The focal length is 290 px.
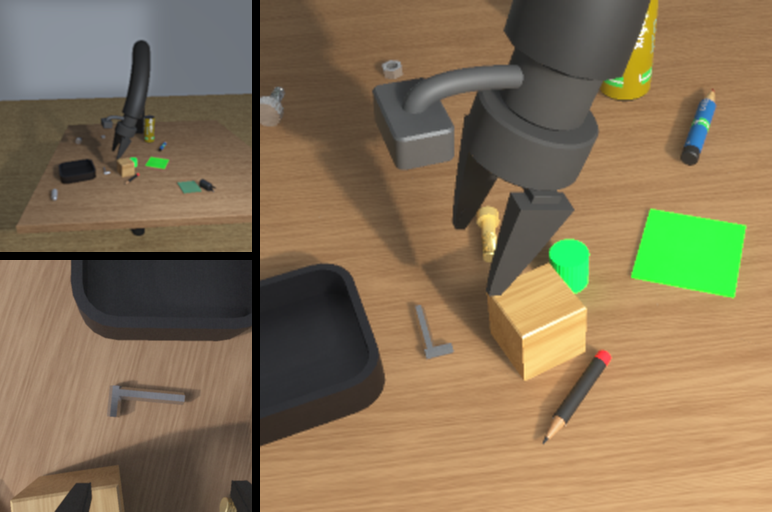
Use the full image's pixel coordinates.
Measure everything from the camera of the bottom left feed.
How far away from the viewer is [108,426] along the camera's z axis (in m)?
0.193

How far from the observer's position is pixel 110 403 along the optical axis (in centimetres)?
18.8

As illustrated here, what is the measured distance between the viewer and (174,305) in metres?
0.198

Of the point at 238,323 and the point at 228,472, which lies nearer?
the point at 238,323

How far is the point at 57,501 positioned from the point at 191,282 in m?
0.163

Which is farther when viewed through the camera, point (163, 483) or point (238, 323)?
point (163, 483)

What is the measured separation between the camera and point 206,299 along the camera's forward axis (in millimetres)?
199

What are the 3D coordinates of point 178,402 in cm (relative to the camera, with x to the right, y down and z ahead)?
(3.5, 1.1, 18.9)

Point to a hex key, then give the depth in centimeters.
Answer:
(140,396), 18.8 centimeters

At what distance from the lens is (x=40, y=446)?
191 millimetres

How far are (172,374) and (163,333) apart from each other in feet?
0.105

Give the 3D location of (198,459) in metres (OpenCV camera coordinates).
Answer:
(0.049, 0.050, 0.192)

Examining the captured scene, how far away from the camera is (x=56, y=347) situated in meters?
0.197

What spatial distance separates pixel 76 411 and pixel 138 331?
0.067m

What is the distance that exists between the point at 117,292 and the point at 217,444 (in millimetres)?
126

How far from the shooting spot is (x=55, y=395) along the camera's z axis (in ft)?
0.637

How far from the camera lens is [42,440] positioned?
191mm

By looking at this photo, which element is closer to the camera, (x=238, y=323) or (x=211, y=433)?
(x=238, y=323)
